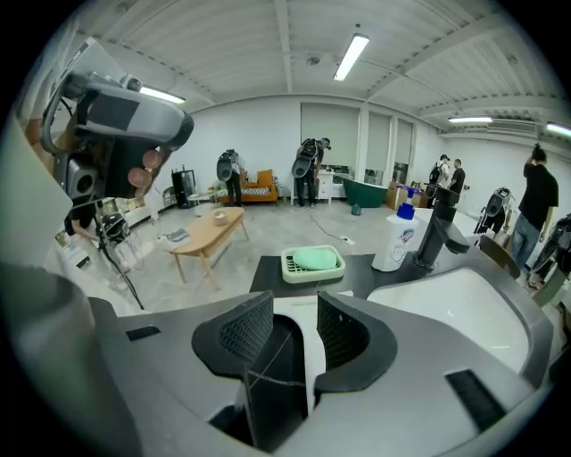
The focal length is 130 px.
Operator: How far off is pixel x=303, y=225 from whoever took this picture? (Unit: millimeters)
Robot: Approximately 2165 mm
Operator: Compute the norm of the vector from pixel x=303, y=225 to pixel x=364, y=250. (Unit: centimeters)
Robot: Approximately 99.2 cm
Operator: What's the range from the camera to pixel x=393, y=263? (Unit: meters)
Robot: Approximately 0.231 m
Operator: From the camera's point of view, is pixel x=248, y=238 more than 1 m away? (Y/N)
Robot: Y
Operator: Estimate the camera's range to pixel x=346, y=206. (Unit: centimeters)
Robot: Approximately 298.2 cm
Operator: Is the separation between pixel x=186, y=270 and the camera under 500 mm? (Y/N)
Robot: N
